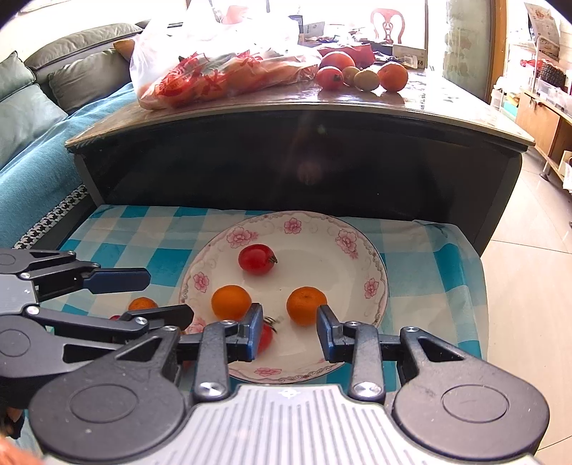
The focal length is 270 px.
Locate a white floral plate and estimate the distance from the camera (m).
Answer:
(371, 258), 0.225 m

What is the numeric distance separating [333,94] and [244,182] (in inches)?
5.57

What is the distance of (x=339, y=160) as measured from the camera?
254mm

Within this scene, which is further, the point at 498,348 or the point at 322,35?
the point at 322,35

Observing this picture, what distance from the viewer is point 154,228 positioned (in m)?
0.334

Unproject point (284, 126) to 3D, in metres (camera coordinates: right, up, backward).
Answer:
(-0.004, 0.117, -0.237)

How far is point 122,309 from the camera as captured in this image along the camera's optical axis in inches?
9.74

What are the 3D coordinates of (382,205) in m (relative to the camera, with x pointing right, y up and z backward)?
(0.106, 0.048, -0.284)

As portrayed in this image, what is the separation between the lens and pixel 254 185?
302mm

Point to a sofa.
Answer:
(32,118)

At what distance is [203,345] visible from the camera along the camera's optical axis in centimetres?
7.8

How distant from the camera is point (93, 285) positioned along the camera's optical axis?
151 mm

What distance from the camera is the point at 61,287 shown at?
0.423 ft

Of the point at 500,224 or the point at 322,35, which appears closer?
the point at 322,35

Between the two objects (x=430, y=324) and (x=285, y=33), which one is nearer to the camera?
(x=430, y=324)

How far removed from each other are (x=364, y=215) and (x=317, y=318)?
20.3 centimetres

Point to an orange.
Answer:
(306, 305)

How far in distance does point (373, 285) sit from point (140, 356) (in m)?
0.182

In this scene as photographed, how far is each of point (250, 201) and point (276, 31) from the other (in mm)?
241

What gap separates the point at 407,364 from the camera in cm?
7.2
